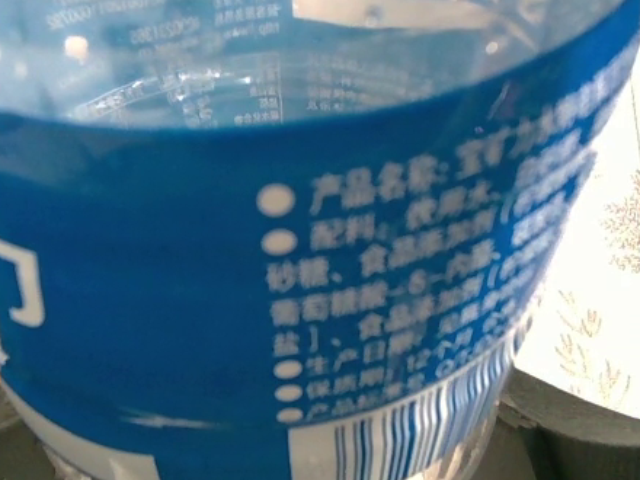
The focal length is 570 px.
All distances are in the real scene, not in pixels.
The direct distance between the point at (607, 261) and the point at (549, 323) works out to 4.4 centimeters.
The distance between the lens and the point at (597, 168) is 30.5 centimeters.
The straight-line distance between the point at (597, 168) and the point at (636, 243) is 4.4 centimeters.
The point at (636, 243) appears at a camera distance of 30.5 centimeters.
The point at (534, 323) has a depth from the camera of 30.6 centimeters.
